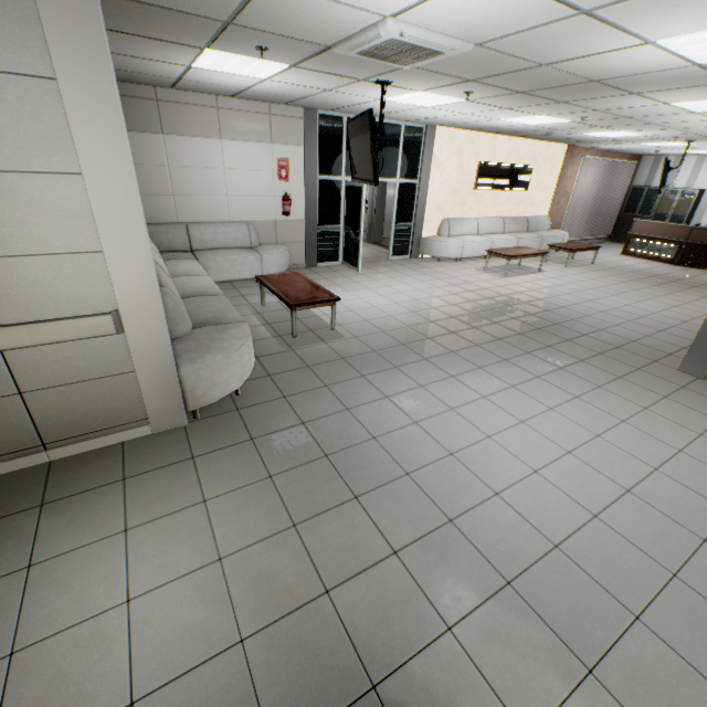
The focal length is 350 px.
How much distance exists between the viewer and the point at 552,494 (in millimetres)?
2824

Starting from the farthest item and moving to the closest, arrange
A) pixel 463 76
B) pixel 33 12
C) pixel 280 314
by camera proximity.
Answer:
pixel 280 314 > pixel 463 76 > pixel 33 12

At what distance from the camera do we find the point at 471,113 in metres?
6.84

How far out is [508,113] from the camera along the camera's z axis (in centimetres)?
657

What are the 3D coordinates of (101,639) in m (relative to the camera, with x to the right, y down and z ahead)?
(-1.31, 1.48, 1.83)

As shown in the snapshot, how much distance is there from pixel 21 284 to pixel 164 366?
3.46 feet

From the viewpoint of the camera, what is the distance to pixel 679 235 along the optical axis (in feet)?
36.2

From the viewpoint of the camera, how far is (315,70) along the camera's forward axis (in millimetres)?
4391

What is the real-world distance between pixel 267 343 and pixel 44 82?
3312 millimetres

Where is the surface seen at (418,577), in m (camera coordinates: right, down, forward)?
(0.40, 1.39, 2.19)

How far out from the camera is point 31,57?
6.43ft

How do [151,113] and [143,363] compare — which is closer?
[143,363]

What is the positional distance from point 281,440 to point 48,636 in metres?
1.80

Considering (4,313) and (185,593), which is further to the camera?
(4,313)

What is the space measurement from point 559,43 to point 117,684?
5.39 metres

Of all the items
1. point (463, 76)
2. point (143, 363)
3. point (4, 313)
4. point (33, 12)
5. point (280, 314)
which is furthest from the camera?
point (280, 314)

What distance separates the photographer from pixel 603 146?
11.5m

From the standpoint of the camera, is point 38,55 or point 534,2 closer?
point 38,55

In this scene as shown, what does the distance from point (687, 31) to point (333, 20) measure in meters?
2.75

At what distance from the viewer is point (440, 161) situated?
9.45 metres

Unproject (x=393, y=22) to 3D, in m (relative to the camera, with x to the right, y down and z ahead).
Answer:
(0.32, -2.65, 2.83)

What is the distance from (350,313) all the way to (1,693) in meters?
5.31

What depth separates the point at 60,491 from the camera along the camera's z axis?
2621 mm
